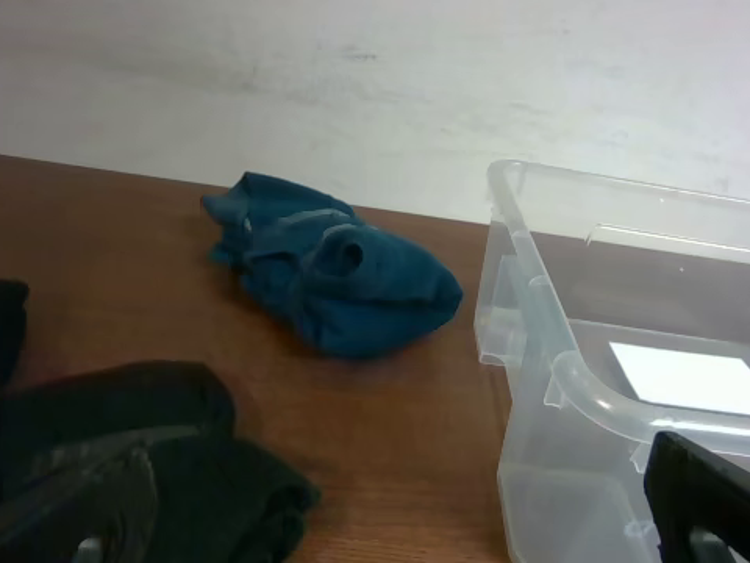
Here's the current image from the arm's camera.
**Question:** How far is the garment at (342, 279) from my fingertips? (in cm)
**Answer:** About 26.7 centimeters.

**Question:** Could you estimate how far the container at (689, 311) is from the fingertips of the gripper? (in cm)
**Answer:** 44.0 centimeters from the fingertips.

